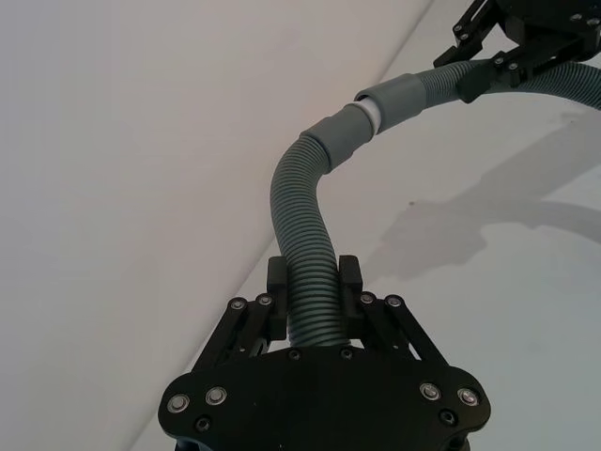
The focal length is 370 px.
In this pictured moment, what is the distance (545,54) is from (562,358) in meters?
0.203

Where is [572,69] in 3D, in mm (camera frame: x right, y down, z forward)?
(170, -98, 229)

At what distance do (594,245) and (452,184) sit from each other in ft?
0.476

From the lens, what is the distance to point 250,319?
0.135m

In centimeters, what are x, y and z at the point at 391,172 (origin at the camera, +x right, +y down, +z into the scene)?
(11.4, -6.8, 46.3)

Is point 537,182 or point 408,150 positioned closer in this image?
point 537,182

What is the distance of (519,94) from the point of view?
0.455 meters

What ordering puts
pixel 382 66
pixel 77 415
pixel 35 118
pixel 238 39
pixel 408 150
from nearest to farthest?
1. pixel 35 118
2. pixel 77 415
3. pixel 238 39
4. pixel 408 150
5. pixel 382 66

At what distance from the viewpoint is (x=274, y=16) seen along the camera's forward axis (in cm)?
43.2

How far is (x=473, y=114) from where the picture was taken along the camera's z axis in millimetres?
463

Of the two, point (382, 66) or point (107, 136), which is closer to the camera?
point (107, 136)

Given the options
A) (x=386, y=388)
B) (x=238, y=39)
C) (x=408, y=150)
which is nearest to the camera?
(x=386, y=388)

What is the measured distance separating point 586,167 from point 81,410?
0.517 metres

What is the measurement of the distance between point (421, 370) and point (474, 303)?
0.789ft

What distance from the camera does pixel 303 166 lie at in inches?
7.36

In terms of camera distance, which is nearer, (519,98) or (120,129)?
(120,129)

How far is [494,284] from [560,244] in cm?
6.4

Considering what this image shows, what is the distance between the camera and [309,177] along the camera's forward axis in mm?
183

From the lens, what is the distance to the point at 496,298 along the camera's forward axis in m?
0.305

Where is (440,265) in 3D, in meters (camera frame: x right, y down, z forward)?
(0.133, 0.036, 0.348)

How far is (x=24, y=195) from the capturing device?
0.274 m

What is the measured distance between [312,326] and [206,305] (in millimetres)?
305

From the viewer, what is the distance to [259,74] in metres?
0.428
